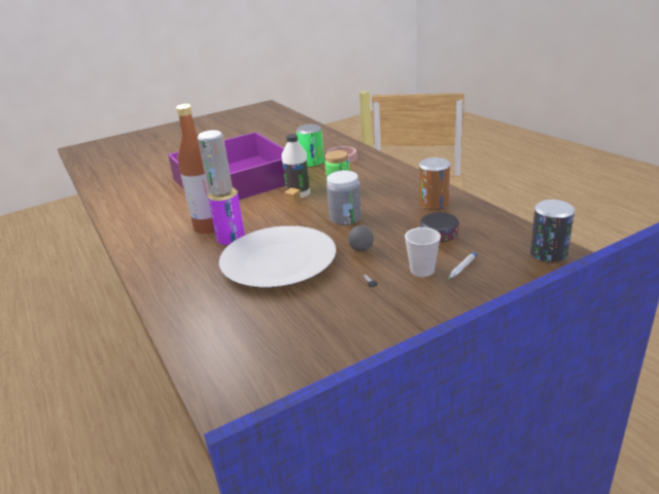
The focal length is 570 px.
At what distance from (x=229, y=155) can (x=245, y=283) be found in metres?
0.726

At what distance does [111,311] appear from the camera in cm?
278.2

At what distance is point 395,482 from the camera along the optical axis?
873 mm

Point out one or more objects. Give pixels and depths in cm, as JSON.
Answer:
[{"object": "jar", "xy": [344, 198], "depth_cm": 131.0}, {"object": "can", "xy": [552, 231], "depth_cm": 110.1}, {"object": "bottle", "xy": [296, 166], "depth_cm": 146.2}]

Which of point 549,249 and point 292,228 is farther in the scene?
point 292,228

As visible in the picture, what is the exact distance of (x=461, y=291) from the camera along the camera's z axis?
42.57 inches

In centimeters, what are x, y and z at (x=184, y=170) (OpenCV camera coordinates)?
(-33.0, -17.5, 129.5)

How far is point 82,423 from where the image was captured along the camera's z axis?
2.151m

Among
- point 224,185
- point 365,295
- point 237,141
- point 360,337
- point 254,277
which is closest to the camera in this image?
point 360,337

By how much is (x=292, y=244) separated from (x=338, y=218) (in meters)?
0.133

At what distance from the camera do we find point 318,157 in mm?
1677

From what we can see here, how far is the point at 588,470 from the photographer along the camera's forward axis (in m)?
1.242

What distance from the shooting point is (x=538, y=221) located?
111.5cm

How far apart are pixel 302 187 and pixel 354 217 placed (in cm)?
22.0

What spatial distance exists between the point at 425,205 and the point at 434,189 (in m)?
0.048

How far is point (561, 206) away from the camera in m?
1.114

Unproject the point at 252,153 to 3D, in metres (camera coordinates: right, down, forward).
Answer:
(-0.241, -0.293, 1.786)

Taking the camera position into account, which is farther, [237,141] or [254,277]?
[237,141]
